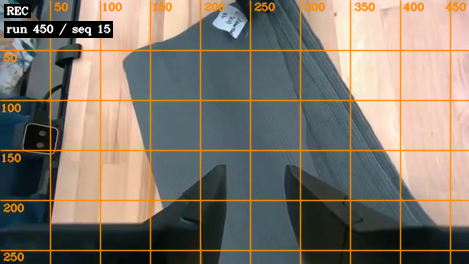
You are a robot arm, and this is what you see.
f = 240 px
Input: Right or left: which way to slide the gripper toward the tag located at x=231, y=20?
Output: left
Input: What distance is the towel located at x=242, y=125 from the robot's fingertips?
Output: about 17.6 cm
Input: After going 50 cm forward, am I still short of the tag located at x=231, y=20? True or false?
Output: false
